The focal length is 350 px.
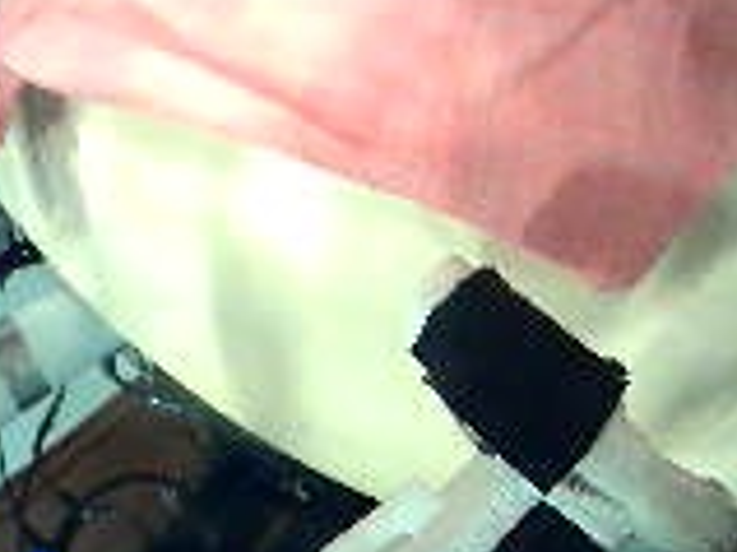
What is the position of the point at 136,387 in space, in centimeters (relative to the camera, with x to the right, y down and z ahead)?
(-32.9, 17.7, 45.2)

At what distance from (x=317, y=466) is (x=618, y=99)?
10.33 inches

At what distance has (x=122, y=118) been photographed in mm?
153

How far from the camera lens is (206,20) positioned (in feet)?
0.283

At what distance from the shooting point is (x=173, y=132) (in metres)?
0.141

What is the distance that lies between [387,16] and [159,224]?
167 millimetres

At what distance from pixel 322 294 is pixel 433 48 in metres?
0.106

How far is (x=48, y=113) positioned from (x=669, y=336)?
394 mm

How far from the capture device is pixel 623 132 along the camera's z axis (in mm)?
68

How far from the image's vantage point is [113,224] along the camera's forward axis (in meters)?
0.204

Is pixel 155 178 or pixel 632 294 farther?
pixel 155 178

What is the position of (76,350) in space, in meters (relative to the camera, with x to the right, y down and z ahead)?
(-0.301, 0.095, 0.303)

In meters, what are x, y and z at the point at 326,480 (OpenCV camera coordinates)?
(-0.041, 0.212, 0.345)

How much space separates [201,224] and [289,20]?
113 mm

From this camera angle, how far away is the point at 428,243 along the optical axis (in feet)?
0.390

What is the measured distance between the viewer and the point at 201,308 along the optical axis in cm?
19.7

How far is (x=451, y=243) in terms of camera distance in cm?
11.6

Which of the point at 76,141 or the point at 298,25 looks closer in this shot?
the point at 298,25

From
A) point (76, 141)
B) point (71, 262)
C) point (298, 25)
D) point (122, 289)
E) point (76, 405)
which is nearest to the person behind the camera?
point (298, 25)

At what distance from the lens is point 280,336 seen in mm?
177

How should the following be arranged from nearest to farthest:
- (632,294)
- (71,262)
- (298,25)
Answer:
(298,25) → (632,294) → (71,262)

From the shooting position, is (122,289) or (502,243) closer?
(502,243)

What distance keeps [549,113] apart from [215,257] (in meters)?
0.158
